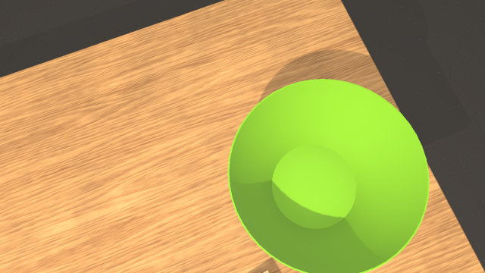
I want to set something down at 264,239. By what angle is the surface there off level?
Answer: 63 degrees.
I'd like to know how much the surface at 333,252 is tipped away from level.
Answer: 60 degrees.
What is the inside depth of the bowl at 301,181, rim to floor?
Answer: 10 cm.
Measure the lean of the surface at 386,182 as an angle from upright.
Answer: 31 degrees.
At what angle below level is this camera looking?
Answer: 74 degrees.
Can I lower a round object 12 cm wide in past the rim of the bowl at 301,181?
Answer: Yes.
